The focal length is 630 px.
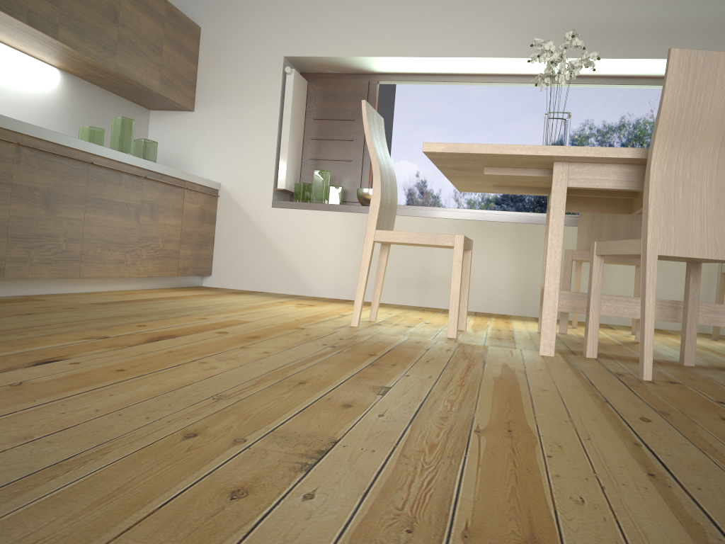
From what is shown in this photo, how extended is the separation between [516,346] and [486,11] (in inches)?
111

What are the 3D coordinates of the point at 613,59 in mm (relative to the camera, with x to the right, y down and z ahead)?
(1702, -1310, 4255)

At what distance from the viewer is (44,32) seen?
10.8 ft

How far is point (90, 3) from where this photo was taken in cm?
362

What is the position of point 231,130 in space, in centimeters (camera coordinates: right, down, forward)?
(-101, -94, 481)

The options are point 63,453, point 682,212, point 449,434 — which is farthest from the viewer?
point 682,212

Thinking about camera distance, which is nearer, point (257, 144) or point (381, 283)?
point (381, 283)

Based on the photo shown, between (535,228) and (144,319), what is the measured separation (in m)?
2.79

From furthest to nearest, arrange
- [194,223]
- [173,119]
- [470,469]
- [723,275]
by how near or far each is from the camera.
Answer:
[173,119] → [194,223] → [723,275] → [470,469]

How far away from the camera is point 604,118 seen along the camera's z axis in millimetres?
4643

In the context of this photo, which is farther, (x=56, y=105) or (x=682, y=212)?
(x=56, y=105)

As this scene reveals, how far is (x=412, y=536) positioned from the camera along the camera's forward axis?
27.3 inches

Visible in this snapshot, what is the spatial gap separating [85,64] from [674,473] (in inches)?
151

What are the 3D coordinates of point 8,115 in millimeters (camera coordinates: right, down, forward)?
(-2016, -783, 3577)

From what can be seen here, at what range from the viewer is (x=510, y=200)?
4.77 metres

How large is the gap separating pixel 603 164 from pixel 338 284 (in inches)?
102

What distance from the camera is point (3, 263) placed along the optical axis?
2796mm

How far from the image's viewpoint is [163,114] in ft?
16.2

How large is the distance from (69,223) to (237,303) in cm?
96

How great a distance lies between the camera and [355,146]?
4.98 metres

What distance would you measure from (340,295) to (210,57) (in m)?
2.11

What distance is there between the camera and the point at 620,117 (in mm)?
4620

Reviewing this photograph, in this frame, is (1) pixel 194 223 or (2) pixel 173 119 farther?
(2) pixel 173 119
